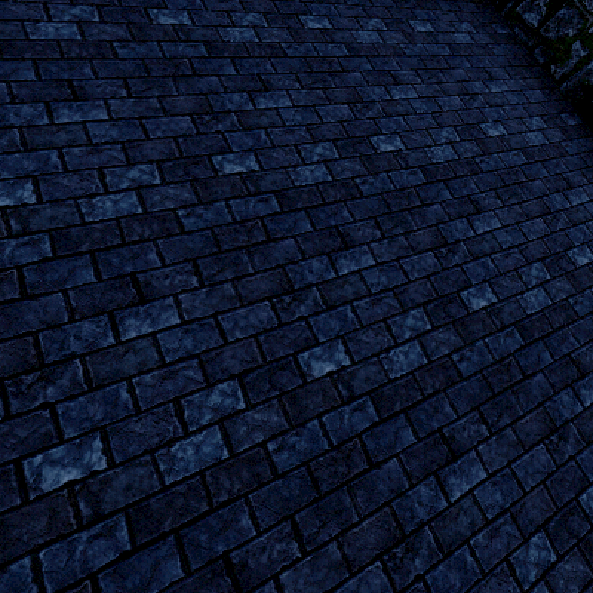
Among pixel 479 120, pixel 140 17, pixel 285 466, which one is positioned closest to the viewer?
pixel 285 466

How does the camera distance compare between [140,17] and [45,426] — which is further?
[140,17]

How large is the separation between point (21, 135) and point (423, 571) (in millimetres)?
3386

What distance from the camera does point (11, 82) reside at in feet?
9.26

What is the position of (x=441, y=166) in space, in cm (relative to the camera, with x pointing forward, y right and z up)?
(424, 130, 119)

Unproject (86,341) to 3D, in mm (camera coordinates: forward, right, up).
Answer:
(2473, -1099, -224)

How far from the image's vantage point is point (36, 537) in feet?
6.95

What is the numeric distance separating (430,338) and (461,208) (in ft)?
4.47

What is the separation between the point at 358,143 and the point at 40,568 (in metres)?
3.43

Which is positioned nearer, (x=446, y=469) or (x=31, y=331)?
(x=31, y=331)

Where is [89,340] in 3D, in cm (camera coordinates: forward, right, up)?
(248, -109, -22)

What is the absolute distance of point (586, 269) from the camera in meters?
4.48

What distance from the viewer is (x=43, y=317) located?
2426mm

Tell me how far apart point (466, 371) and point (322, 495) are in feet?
4.54

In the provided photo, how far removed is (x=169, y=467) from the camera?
2434 millimetres

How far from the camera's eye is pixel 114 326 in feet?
8.40

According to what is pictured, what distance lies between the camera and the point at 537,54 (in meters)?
5.88

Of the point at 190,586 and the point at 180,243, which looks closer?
the point at 190,586

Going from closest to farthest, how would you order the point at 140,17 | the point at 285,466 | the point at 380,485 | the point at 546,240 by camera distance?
1. the point at 285,466
2. the point at 380,485
3. the point at 140,17
4. the point at 546,240

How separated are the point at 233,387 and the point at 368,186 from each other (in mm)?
1981

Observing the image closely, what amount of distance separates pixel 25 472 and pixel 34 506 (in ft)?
0.49

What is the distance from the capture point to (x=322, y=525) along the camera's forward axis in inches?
104

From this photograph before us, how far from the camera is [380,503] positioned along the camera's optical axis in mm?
2825
